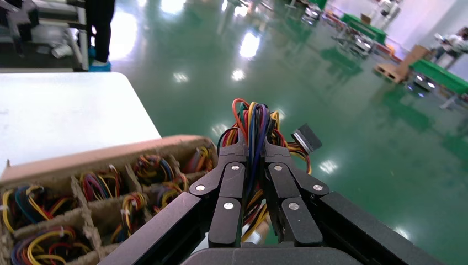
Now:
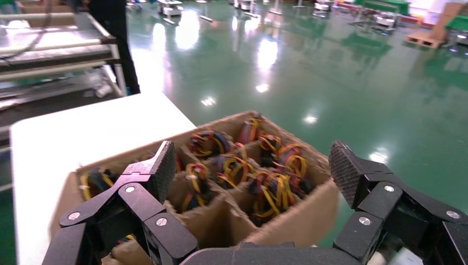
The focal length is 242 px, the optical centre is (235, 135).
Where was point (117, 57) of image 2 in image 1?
[83, 23]
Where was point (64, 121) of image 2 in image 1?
[4, 87]
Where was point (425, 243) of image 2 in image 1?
on the gripper
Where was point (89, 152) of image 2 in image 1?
[29, 131]
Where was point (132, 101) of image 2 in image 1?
[91, 79]
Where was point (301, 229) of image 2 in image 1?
out of view
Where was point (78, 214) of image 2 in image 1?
out of view
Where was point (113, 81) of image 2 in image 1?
[75, 42]
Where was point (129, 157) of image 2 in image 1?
[66, 172]
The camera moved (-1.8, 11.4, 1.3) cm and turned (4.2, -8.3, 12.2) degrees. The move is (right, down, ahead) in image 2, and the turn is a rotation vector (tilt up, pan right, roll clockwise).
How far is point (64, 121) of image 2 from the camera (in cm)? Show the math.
Same point in image 1: (4, 87)
Lens distortion: small
With the camera's turn undone = (4, 87) rotated by (-4.2, 8.3, -12.2) degrees = (61, 150)
Parallax in y = 150 - 121 = 29 px
Pixels from centre = 150 - 135 = 15 px
Depth = (focal length * move down - pixels from centre * move ahead) / parallax = (242 * 11.4 - 15 * 1.3) / 29 = (2758.8 - 19.5) / 29 = 2739.3 / 29 = 94.5 cm
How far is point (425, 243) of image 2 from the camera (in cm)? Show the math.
Same point in image 1: it moves with the camera, so can't triangulate
Estimated depth ~ 9.0 cm
